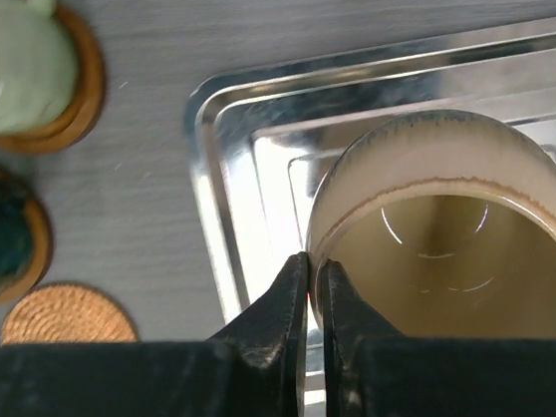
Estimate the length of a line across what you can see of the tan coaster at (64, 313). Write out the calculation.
Actual size ≈ 9.0 cm
Opposite edges: (9, 314), (123, 312)
Size in pixels = √((123 - 9)² + (314 - 312)²) = 114 px
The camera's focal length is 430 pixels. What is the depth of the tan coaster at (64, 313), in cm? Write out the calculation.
Depth = focal length · actual size / size in pixels = 430 · 9.0 / 114 = 33.9 cm
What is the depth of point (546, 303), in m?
0.140
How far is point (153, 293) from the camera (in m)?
0.336
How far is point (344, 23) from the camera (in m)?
0.294
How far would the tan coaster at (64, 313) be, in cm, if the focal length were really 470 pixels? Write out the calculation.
Depth = focal length · actual size / size in pixels = 470 · 9.0 / 114 = 37.1 cm
